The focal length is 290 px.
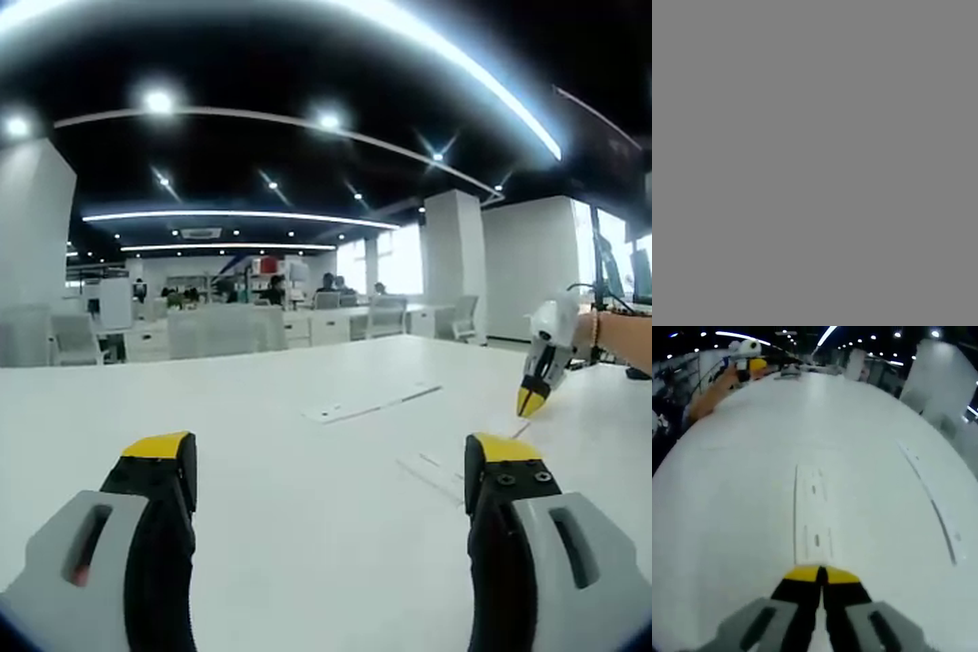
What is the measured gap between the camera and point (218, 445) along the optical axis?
0.402m

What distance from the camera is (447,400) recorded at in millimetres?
571

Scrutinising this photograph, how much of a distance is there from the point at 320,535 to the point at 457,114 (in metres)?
3.827

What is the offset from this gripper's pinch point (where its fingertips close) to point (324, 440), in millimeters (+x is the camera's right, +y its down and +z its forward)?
(-2, 131, 306)

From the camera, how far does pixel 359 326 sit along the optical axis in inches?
118.56

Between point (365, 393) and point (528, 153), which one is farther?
point (528, 153)

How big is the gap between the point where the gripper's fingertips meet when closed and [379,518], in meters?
0.187

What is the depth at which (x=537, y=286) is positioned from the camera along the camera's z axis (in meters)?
4.099

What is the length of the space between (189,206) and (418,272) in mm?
4743

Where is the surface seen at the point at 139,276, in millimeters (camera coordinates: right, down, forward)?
(-4031, -1068, 5201)

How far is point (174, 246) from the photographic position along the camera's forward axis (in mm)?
5339

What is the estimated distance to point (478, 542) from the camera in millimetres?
61

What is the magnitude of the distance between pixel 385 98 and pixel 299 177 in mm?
2146

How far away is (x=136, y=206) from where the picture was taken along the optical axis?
4193mm

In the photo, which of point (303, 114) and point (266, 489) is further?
point (303, 114)

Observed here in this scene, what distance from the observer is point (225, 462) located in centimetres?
35.3

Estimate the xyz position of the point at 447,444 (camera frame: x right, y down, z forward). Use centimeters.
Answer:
(18.0, 17.6, 37.4)

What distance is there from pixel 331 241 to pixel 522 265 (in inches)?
152.64

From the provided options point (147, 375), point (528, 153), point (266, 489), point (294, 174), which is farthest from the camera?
point (294, 174)

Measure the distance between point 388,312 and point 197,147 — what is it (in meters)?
3.331

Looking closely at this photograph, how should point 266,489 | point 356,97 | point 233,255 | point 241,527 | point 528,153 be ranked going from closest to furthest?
point 241,527, point 266,489, point 356,97, point 528,153, point 233,255

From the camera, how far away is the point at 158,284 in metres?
5.326

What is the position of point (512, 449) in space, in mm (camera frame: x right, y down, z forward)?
(70, 46, 84)

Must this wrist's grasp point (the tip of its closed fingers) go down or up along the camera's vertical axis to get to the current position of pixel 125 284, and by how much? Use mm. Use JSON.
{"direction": "up", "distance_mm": 409}

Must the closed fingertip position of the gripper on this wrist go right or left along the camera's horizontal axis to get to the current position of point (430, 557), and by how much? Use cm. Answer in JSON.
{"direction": "right", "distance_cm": 8.9}

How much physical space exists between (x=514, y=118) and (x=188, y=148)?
13.963ft
